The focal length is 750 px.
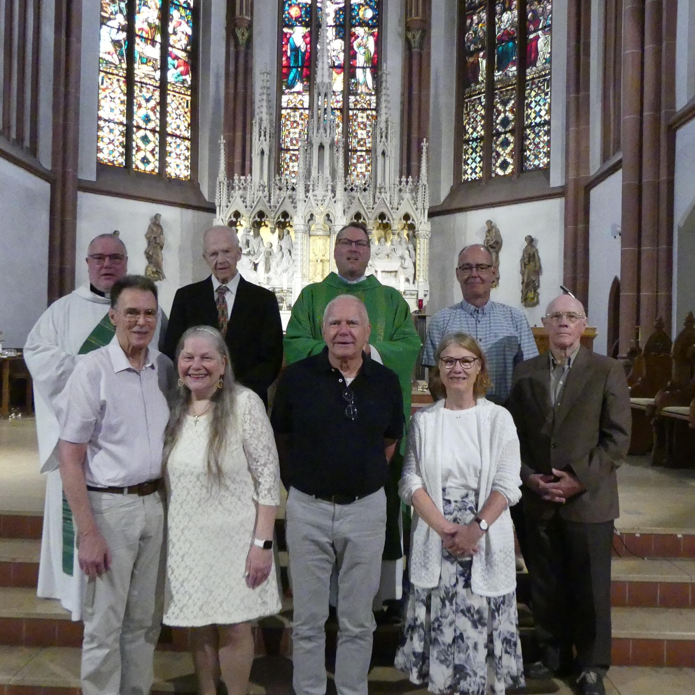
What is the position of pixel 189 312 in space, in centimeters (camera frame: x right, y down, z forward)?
(-65, -15, 311)

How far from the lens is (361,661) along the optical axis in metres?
2.46

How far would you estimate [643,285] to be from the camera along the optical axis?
27.7ft

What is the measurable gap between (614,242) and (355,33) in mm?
6901

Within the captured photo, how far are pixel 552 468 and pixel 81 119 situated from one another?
11.5 metres

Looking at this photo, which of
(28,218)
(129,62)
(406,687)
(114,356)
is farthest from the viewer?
(129,62)

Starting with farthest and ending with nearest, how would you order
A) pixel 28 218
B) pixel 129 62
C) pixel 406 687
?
pixel 129 62
pixel 28 218
pixel 406 687

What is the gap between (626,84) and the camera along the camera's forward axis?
872 cm

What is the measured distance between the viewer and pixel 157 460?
7.79 ft

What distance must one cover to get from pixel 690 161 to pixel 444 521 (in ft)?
22.1

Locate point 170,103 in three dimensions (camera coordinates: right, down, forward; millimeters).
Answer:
(-3186, -4396, 13513)

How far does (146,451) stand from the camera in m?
2.35

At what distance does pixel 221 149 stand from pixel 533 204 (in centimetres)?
515

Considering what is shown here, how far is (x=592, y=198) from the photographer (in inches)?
438

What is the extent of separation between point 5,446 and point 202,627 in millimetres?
4385

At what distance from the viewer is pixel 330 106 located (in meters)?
11.5

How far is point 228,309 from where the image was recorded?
314 cm

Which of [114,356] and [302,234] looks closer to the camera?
[114,356]

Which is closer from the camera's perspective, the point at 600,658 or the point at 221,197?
the point at 600,658

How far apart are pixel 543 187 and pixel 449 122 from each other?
2511mm

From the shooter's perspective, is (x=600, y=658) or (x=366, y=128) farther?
(x=366, y=128)

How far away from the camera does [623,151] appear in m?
8.83

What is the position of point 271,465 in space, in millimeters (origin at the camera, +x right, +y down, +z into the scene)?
(-245, 379, 2419)
